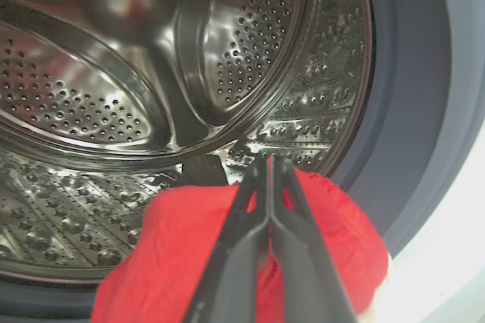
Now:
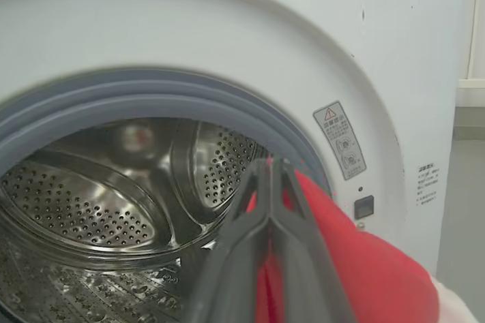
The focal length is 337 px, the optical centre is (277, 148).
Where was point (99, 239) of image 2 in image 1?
[79, 131]
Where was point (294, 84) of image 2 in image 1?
out of view
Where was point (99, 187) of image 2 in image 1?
[76, 62]
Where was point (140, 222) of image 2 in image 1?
[132, 115]
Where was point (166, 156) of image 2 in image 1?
[167, 28]
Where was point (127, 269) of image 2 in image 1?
[115, 171]
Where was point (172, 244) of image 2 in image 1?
[172, 147]
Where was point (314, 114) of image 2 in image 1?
out of view
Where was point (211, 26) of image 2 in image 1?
out of view
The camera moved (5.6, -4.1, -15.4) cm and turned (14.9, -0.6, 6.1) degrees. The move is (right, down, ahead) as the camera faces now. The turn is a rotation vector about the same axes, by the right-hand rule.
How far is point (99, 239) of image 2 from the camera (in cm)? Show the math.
In image 1: (79, 131)
Lens distortion: small
With the camera's turn undone = (79, 131) rotated by (-14.9, 0.6, -6.1) degrees = (82, 241)
Disparity in x = 82 - 99 = -17 px
Pixels from centre = 82 - 277 = -195 px
Depth = (focal length * move right - pixels from centre * move ahead) / disparity = (337 * 5.6 - (-195) * (-15.4)) / (-17) = (1887.2 - 3003) / (-17) = -1115.8 / (-17) = 65.6 cm
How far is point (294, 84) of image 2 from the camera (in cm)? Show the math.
In image 1: out of view, so can't triangulate
Depth: about 26.8 cm
